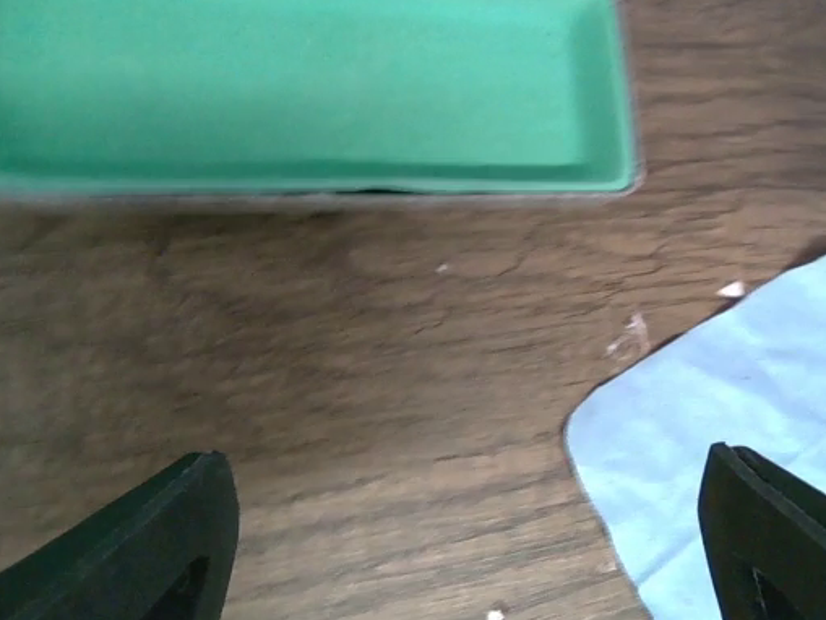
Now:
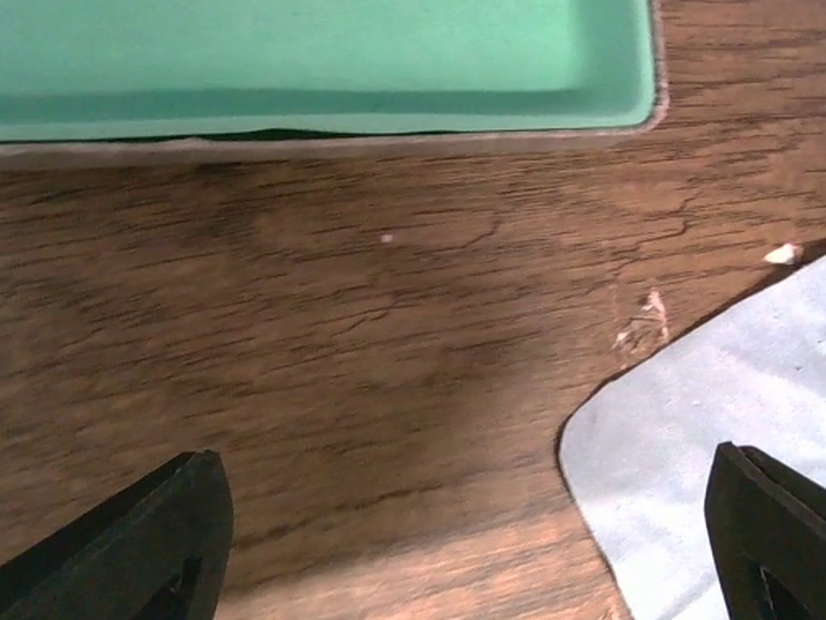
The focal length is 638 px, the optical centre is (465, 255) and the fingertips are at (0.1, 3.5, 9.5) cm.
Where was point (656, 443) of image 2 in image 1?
[639, 433]
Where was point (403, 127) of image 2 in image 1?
[455, 189]
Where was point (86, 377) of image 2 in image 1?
[233, 361]
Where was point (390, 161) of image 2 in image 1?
[444, 213]
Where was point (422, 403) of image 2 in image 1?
[467, 390]
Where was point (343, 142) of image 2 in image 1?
[418, 198]
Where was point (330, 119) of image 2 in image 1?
[410, 182]
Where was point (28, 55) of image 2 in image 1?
[201, 135]
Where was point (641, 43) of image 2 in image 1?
[622, 132]
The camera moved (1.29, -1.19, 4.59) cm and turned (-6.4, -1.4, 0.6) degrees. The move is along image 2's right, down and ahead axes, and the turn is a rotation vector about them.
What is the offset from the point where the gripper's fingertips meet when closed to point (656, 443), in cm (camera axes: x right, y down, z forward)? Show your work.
Match in image 1: (639, 433)
Lens distortion: small
Corrected for the turn = (639, 433) rotated by (6.4, 1.4, -0.6) degrees = (653, 357)
Shift in y = 357 - 443 = -86 px
Pixels from centre = 357 - 255 = 102 px
Depth = (focal length · move down - pixels from centre · move ahead) / shift = (638 · (-1.19) - 102 · 4.59) / (-86) = (-759.22 - 468.18) / (-86) = -1227.4 / (-86) = 14.3 cm
Right of the camera = (x - centre x) · depth / focal length = (656 - 465) · 14.3 / 638 = 4.3 cm
Down from the camera = (y - centre y) · depth / focal length = (443 - 255) · 14.3 / 638 = 4.2 cm
Offset = (right, down, depth) - fingertips = (4.3, 4.2, 14.3) - (0.1, 3.5, 9.5) = (4.2, 0.7, 4.8) cm
Is that point where the fingertips would close? no
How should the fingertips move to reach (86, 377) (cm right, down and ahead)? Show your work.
Match in image 1: (233, 361)
Lens distortion: small
Corrected for the turn = (233, 361) rotated by (6.4, 1.4, -0.6) degrees = (254, 291)
Shift in x = 254 - 86 = 168 px
Pixels from centre = 254 - 465 = -211 px
Depth = (focal length · move right - pixels from centre · move ahead) / shift = (638 · 1.29 - (-211) · 4.59) / 168 = (823.02 - (-968.49)) / 168 = 1791.51 / 168 = 10.7 cm
Right of the camera = (x - centre x) · depth / focal length = (86 - 465) · 10.7 / 638 = -6.4 cm
Down from the camera = (y - centre y) · depth / focal length = (377 - 255) · 10.7 / 638 = 2.0 cm
Offset = (right, down, depth) - fingertips = (-6.4, 2.0, 10.7) - (0.1, 3.5, 9.5) = (-6.5, -1.5, 1.2) cm
Is that point where the fingertips would close? no
